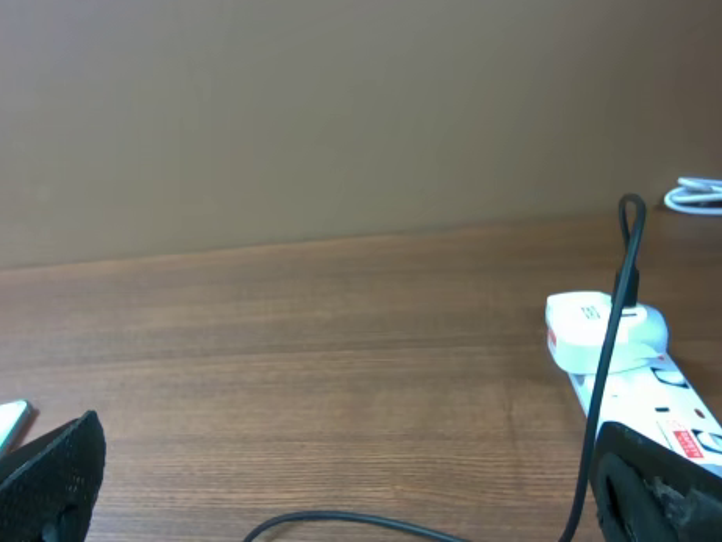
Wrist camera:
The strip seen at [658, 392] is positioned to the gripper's right.
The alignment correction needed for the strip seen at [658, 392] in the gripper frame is 18.8 centimeters to the right and 12.9 centimeters down.
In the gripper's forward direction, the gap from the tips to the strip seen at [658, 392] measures 17.4 centimeters.
